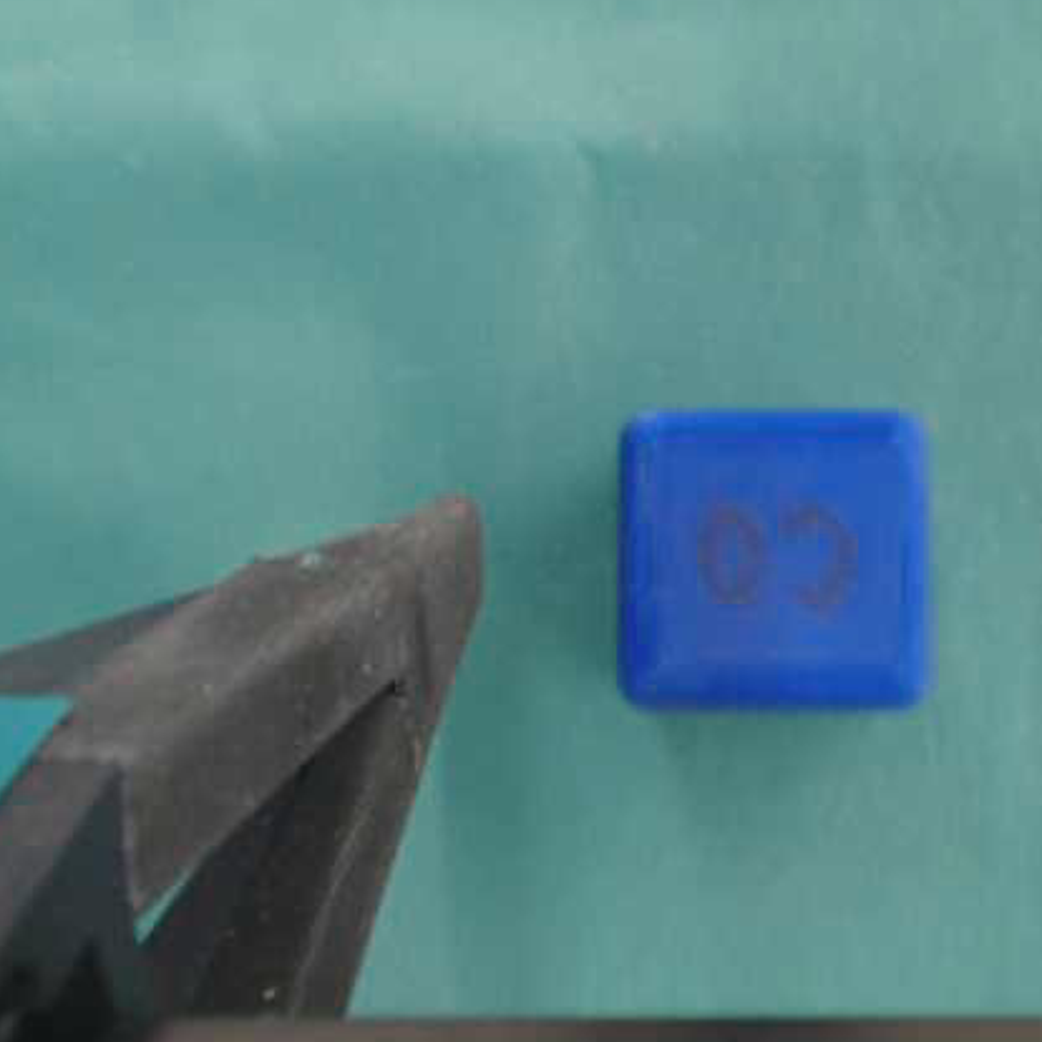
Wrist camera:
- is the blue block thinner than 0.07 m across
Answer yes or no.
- Yes
